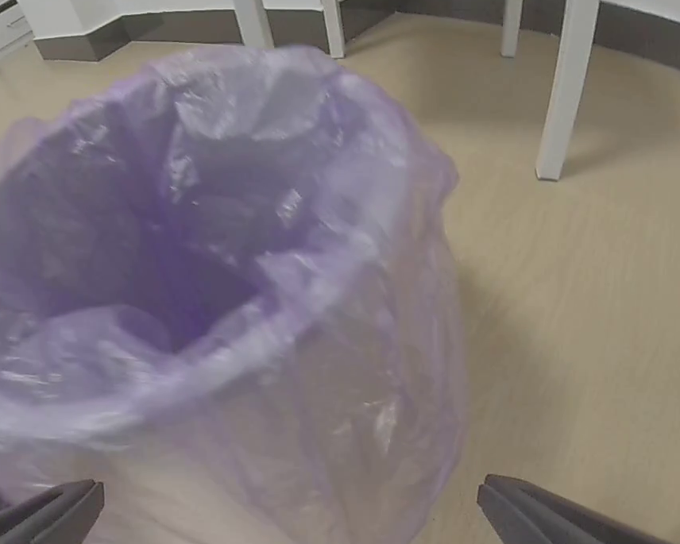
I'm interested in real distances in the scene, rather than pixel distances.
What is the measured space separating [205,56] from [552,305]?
356 mm

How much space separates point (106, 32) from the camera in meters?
1.047

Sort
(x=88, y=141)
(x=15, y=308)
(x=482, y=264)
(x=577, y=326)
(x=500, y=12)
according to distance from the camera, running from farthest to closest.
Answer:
(x=500, y=12) → (x=482, y=264) → (x=577, y=326) → (x=88, y=141) → (x=15, y=308)

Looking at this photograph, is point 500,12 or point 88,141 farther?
point 500,12

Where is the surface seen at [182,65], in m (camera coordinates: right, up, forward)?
(-0.094, 0.128, 0.226)

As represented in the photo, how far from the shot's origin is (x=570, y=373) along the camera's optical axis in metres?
0.327

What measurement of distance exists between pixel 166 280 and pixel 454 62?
66.8 cm

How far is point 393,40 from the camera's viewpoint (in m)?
0.796

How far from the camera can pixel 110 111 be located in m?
0.223

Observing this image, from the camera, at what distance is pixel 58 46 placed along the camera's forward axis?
114.2 cm

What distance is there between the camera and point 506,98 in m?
0.610

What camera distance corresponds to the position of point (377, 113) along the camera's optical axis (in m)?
0.162

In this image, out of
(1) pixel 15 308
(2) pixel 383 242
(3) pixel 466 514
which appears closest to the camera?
(2) pixel 383 242

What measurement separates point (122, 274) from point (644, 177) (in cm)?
59.7

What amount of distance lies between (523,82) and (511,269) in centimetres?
41.6

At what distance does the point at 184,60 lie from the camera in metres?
0.226

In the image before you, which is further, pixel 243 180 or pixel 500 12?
pixel 500 12

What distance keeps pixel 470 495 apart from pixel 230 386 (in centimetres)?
25.8

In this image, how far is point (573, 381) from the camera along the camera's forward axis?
12.69 inches

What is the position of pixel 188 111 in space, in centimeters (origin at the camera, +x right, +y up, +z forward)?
(-8.9, 9.7, 22.7)

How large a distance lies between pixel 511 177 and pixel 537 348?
0.768 ft

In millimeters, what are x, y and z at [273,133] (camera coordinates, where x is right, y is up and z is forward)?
(-34, 73, 208)

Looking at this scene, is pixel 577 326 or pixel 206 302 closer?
pixel 206 302
